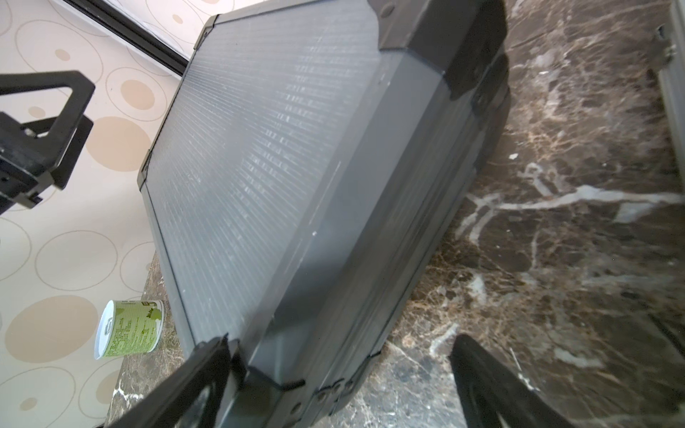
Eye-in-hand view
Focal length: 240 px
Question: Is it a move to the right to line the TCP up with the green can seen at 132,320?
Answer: no

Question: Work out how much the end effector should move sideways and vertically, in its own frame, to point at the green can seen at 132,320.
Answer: left by 312mm, then down by 203mm

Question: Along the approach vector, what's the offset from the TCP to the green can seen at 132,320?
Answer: 186mm

